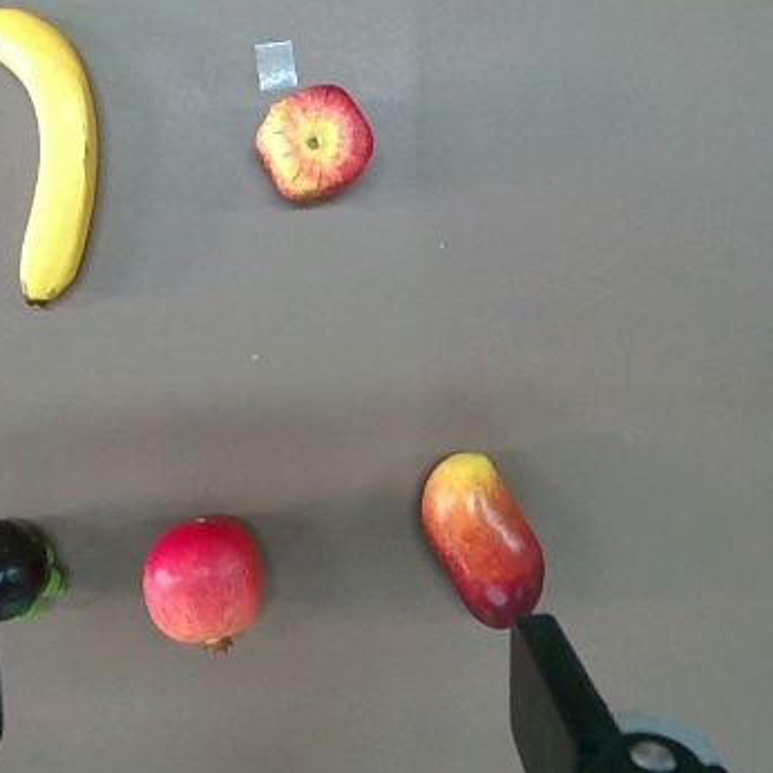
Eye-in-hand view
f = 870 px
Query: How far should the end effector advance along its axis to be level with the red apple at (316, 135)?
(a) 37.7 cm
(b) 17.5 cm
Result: a
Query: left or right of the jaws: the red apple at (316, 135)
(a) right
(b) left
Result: a
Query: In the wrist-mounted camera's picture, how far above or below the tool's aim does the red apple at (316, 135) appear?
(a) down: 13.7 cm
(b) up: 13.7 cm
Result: b
